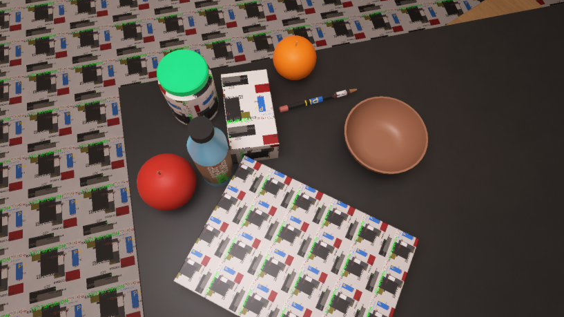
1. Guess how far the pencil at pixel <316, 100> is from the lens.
62.0 cm
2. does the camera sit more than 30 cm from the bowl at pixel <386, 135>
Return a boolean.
True
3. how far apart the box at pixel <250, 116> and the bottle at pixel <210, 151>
11.8 cm
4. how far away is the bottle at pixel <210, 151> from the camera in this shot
45.1 cm
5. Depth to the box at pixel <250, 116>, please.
54.6 cm
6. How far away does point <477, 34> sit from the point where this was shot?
69.4 cm
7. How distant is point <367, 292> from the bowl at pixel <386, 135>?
25.9 cm
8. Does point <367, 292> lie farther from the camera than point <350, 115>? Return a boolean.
False
